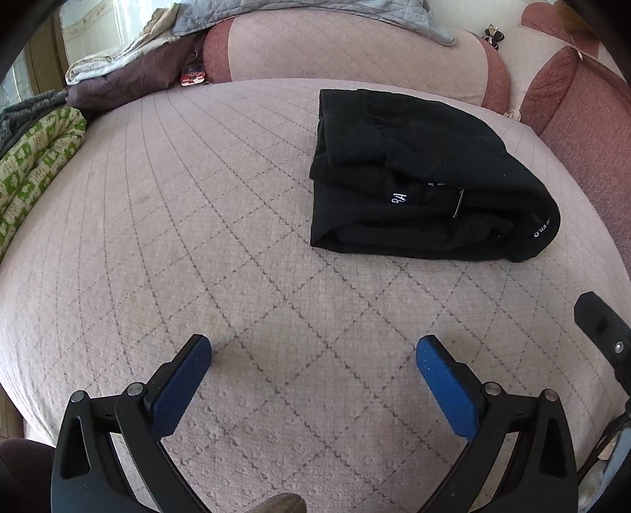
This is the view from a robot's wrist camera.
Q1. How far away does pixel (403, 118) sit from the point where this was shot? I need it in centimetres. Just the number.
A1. 18.2

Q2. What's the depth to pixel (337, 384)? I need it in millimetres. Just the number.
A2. 112

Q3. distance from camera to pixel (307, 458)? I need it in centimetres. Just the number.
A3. 9.0

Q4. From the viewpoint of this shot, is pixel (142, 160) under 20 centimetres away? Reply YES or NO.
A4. NO

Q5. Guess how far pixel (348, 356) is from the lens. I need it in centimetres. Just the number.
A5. 12.0

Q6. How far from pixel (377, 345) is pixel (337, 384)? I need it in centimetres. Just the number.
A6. 3.0

